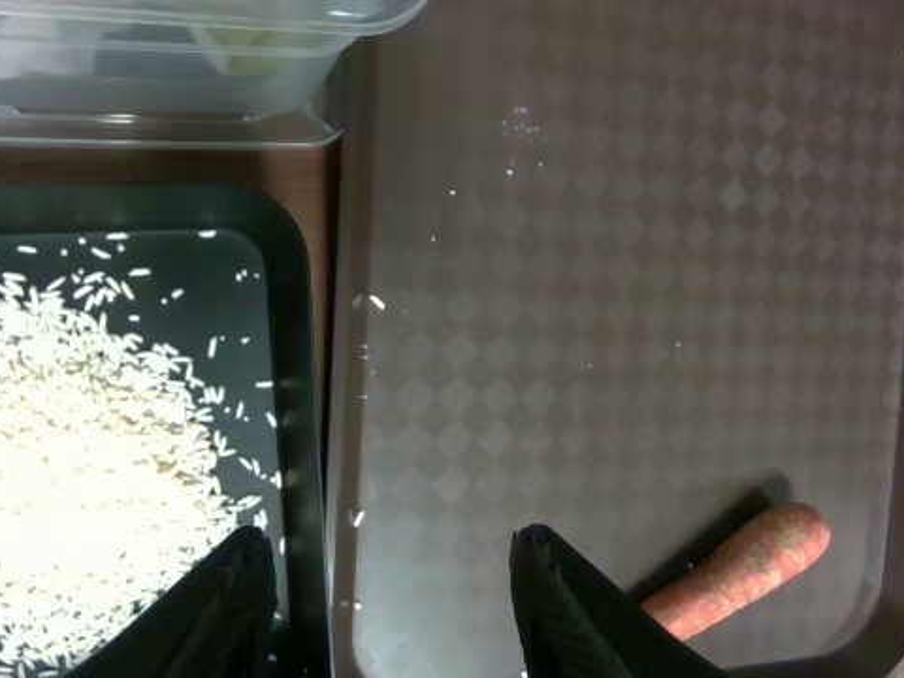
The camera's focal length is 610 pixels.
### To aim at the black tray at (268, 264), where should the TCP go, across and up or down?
Correction is 4.2cm left and 0.0cm up.

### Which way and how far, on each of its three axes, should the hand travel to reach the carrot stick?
About 14.7cm right, 12.6cm down and 11.9cm forward.

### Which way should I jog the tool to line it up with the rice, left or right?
Left, no doubt.

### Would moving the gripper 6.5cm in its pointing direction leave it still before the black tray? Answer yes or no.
yes

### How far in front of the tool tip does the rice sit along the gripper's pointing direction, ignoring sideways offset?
Around 9.2cm forward.

